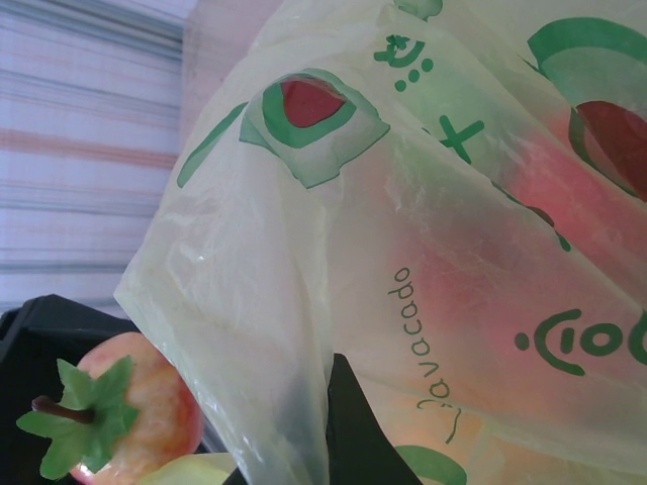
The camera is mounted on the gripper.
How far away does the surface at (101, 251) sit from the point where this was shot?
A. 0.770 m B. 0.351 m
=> A
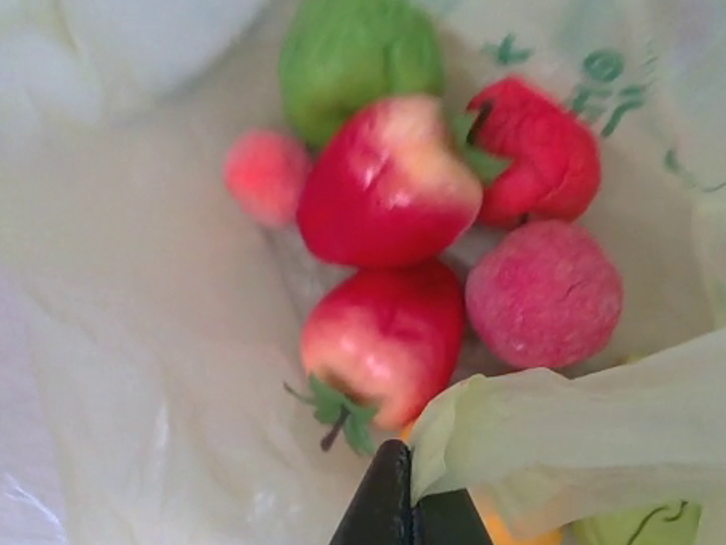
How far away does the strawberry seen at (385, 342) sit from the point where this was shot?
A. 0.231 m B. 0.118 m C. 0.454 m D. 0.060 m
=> A
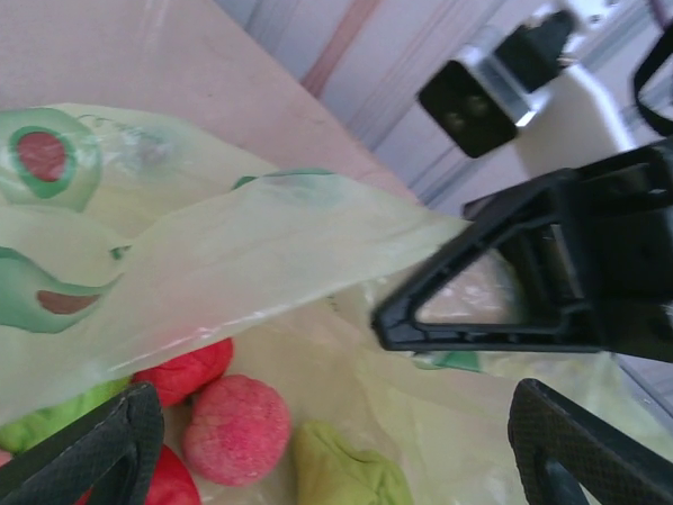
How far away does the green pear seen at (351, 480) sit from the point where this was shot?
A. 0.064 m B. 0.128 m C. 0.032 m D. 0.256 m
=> D
